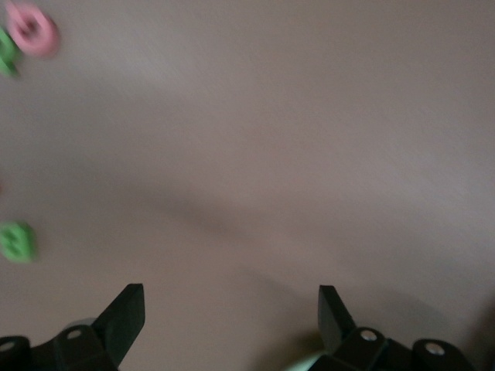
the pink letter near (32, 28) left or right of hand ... left
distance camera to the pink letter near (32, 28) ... 0.24 metres
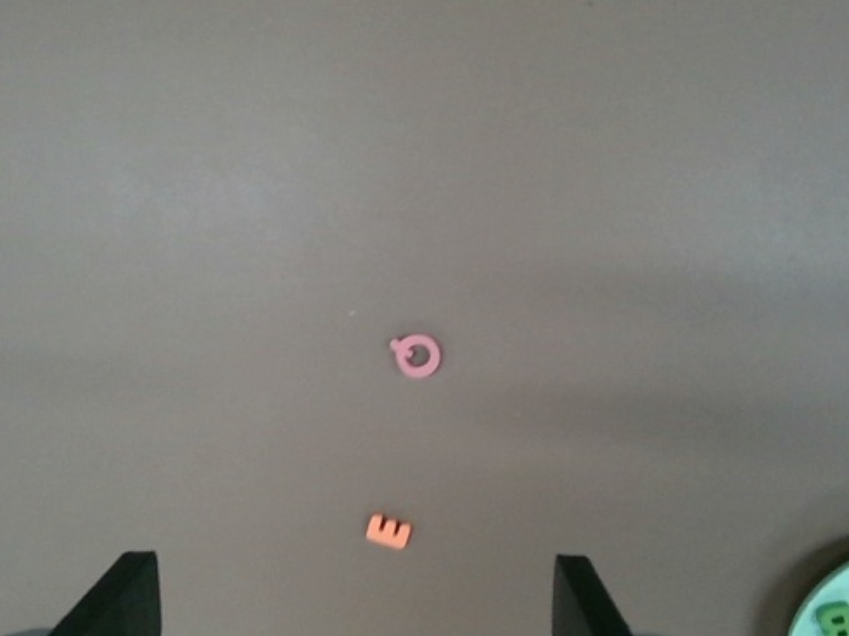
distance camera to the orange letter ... 0.53 metres
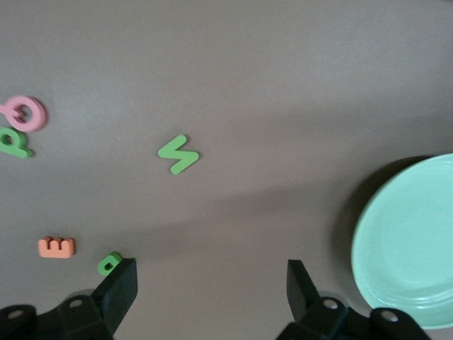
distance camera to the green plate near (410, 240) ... 0.31 metres
